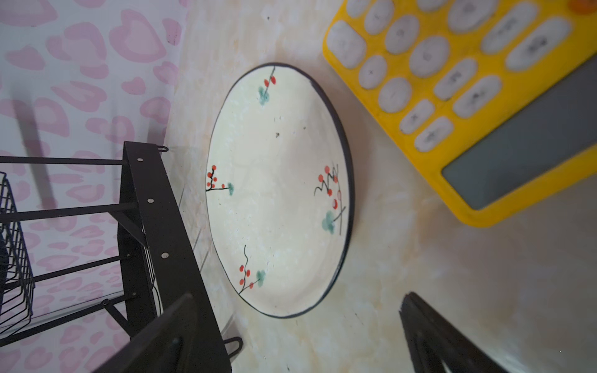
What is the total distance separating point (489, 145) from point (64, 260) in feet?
2.97

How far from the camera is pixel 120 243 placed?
20.05 inches

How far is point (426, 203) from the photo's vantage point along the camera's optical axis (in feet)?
0.37

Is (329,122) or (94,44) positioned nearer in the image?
(329,122)

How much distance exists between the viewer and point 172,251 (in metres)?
0.28

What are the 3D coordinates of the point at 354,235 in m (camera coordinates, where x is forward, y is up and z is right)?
(0.144, -0.030, 0.040)

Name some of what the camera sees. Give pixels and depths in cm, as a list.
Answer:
- yellow calculator (468,96): 8.6 cm

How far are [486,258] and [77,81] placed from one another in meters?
0.55

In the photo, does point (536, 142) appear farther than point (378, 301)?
No

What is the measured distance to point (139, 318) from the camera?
451 mm

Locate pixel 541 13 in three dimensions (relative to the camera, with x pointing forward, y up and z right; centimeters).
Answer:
(7.2, 5.7, 8.5)

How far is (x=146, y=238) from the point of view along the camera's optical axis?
0.900ft

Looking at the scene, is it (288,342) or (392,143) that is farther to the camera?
(288,342)

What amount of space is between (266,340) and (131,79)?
458mm

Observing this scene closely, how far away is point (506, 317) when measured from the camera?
9.2cm

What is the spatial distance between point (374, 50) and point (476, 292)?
0.13m

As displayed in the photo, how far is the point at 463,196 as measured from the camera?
3.51 inches

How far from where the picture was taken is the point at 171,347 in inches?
3.19
